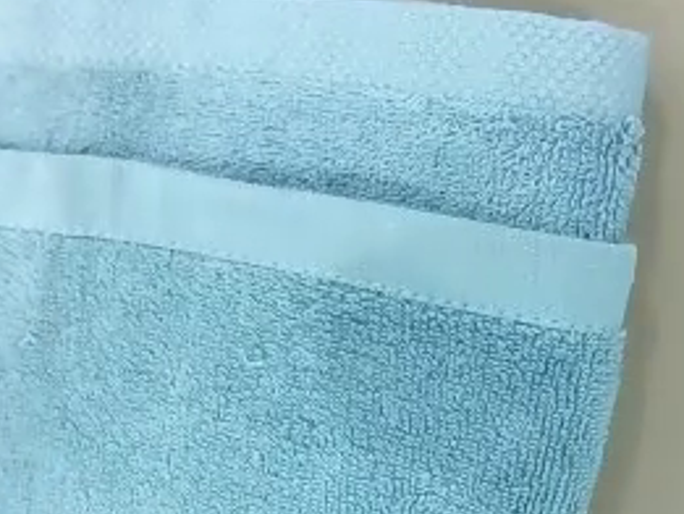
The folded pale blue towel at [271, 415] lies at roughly 0.206 meters from the camera.
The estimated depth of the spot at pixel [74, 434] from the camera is 0.217 meters.
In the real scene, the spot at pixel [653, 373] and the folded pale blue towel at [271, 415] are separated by 0.089 meters, point to point.
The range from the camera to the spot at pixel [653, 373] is 0.213 meters.
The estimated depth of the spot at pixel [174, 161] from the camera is 0.214 meters.
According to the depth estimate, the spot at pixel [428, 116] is 0.198 meters from the camera.
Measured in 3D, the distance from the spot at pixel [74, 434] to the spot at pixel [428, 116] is 0.109 meters.
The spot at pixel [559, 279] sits 0.187 meters from the camera.
